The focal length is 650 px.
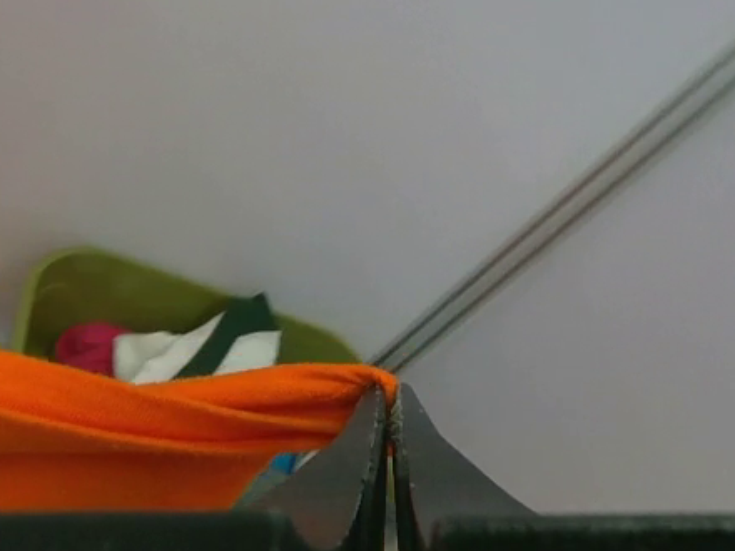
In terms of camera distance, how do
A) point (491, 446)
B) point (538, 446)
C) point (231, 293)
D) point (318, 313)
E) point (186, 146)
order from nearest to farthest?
point (186, 146)
point (538, 446)
point (491, 446)
point (231, 293)
point (318, 313)

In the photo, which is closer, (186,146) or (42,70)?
(42,70)

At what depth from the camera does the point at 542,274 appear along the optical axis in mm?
678

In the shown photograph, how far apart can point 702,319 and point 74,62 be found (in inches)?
21.23

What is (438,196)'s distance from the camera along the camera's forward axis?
0.65 metres

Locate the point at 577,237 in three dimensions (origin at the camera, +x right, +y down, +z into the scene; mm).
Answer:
(216, -39, 662)

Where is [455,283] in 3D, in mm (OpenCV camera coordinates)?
(101, 9, 742)

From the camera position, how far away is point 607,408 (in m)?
0.57

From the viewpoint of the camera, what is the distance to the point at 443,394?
2.382 ft

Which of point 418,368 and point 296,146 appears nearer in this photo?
point 296,146

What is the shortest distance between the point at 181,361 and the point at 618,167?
0.47 metres

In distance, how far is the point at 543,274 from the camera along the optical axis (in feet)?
2.22

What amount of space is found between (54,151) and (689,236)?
0.55m

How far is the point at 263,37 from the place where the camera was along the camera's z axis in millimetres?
509

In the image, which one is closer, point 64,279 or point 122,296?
point 64,279

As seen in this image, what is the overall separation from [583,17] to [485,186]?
17.7 centimetres

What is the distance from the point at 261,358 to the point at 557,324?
303mm

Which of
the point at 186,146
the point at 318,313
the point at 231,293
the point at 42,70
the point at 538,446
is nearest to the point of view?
the point at 42,70

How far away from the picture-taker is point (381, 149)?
59.8 cm

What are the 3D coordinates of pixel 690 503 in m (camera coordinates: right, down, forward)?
(0.253, 0.178, 0.484)

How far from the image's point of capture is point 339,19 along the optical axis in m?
0.51

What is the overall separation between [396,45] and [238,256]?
0.26m

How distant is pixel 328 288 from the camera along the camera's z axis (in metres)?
0.72
